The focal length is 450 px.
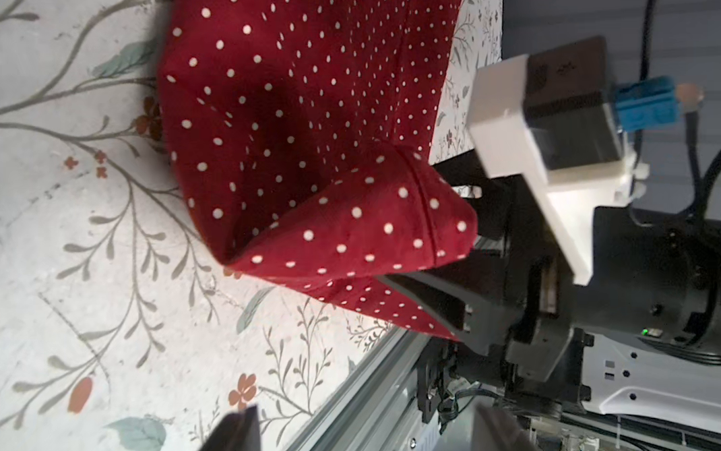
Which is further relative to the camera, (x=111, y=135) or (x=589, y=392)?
(x=589, y=392)

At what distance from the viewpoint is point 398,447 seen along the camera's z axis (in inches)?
16.84

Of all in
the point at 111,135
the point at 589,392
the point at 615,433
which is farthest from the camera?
the point at 615,433

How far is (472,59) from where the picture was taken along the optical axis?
1.767 ft

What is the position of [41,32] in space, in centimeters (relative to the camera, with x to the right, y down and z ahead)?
(-9.4, -5.3, 12.8)

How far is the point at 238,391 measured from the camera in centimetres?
22.8

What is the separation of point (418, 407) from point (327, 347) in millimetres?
212

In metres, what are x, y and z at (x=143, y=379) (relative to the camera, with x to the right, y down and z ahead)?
(-0.082, 0.053, 0.178)

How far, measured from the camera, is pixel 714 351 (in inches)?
8.61

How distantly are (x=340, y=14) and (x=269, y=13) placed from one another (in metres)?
0.065

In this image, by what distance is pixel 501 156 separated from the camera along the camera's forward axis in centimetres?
16.5

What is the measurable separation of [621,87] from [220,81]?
0.492ft

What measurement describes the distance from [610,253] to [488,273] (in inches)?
2.25

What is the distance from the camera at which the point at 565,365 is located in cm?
46.8

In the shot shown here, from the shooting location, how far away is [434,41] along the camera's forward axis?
1.208 feet

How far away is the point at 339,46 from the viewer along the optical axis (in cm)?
25.3

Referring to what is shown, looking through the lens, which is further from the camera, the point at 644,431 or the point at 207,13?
the point at 644,431

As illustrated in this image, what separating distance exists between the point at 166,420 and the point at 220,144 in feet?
0.347

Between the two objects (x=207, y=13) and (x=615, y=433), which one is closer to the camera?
(x=207, y=13)

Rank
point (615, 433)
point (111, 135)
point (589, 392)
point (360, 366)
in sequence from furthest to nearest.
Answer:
point (615, 433) > point (589, 392) > point (360, 366) > point (111, 135)

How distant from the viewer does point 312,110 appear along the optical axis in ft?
0.760

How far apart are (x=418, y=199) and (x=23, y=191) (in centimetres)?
12.8

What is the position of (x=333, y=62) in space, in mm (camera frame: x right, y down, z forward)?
(-15, -87, 249)
